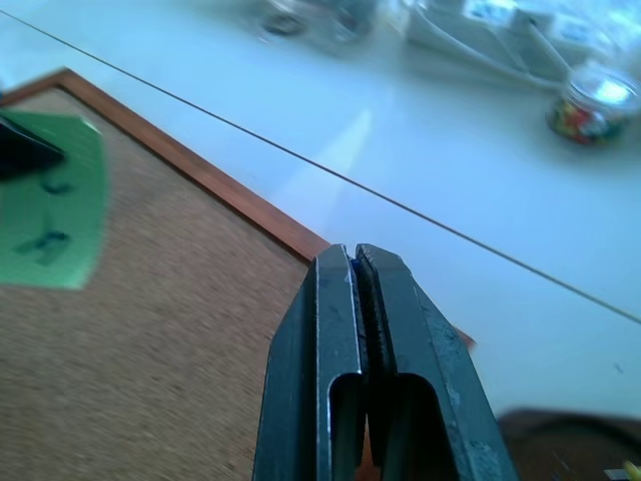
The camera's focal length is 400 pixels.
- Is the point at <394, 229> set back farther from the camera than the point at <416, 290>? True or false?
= true
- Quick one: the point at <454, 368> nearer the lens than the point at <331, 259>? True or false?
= true
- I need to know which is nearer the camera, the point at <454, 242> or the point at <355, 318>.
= point at <355, 318>
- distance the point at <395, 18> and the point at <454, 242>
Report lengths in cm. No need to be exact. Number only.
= 27
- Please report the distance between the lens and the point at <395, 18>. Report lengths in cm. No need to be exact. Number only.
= 40
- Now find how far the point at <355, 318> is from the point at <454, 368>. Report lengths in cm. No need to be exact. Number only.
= 2
